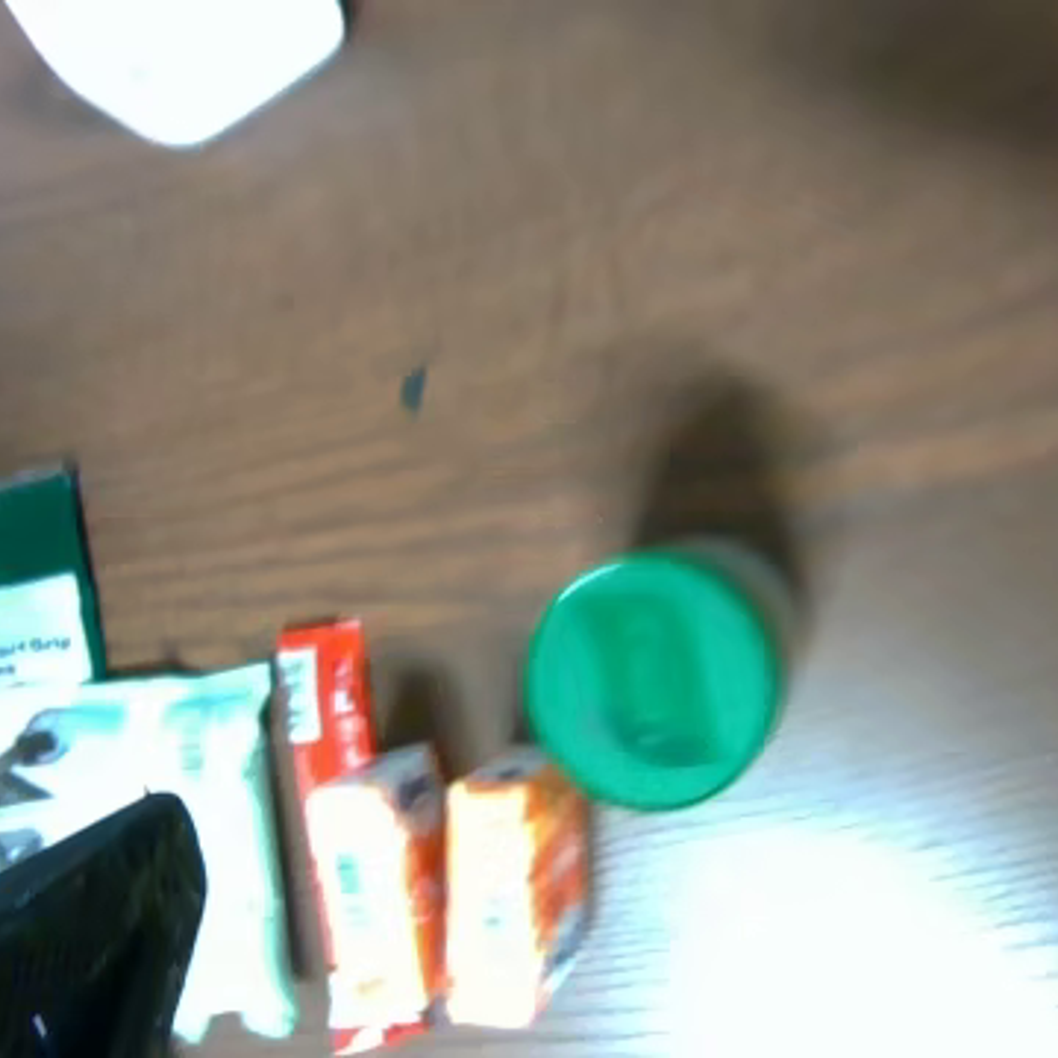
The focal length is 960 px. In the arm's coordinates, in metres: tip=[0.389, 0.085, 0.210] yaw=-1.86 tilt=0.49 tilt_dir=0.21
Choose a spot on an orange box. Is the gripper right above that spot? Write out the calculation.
Orange box: at (515, 803)
Spot straight below the gripper: (833, 635)
Error right in the image: about -0.088 m
Error up in the image: about -0.047 m
Image right, in the arm's axes = (cos(yaw), sin(yaw)) = (cos(-1.86), sin(-1.86)) = (-0.285, -0.958)
Image up, in the arm's axes = (-sin(yaw), cos(yaw)) = (0.958, -0.285)
Move = error right * image right + error up * image up = -0.088 * (-0.285, -0.958) + (-0.047) * (0.958, -0.285) = (-0.020, 0.098) m
New position = tip + move = (0.389, 0.085) + (-0.020, 0.098) = (0.369, 0.183) m
Distance to move = sqrt((-0.020)^2 + 0.098^2) = 0.100 m
Lined up (within 0.02 m)? 0.100 >= 0.02, so no
